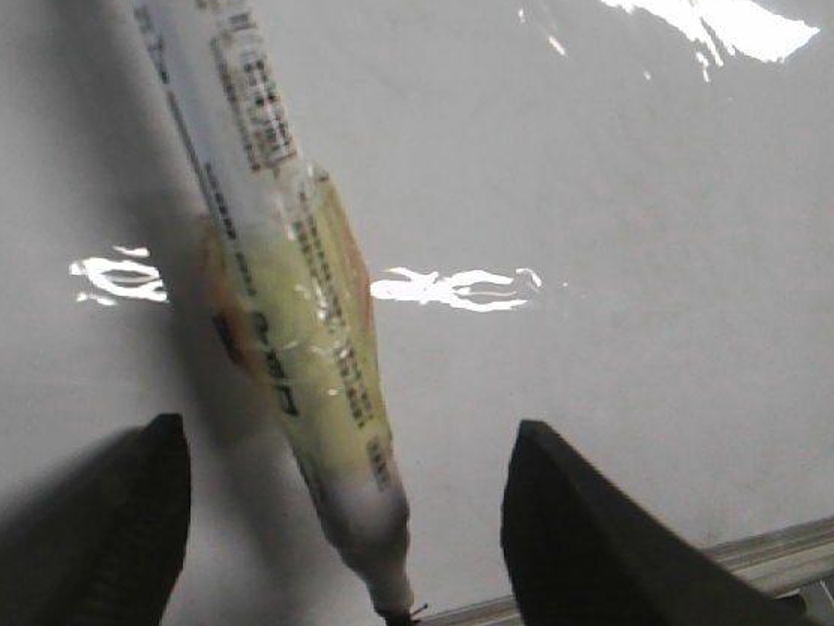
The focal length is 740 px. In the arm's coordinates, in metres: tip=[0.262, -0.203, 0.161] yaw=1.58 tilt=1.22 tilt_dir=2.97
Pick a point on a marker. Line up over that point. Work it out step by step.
Marker: pixel (279, 273)
Going straight down, the gripper lands at: (352, 470)
Offset right in the image ≈ -0.023 m
Offset up in the image ≈ 0.013 m
Image right, in the arm's axes = (cos(yaw), sin(yaw)) = (cos(1.58), sin(1.58)) = (-0.009, 1.000)
Image up, in the arm's axes = (-sin(yaw), cos(yaw)) = (-1.000, -0.009)
Move = offset right × image right + offset up × image up = -0.023 × (-0.009, 1.000) + 0.013 × (-1.000, -0.009) = (-0.013, -0.023) m
New position = tip + move = (0.262, -0.203) + (-0.013, -0.023) = (0.249, -0.226) m
Distance to move = √((-0.013)² + (-0.023)²) = 0.026 m
Already lined up (within 0.02 m)? 0.026 ≥ 0.02, so no
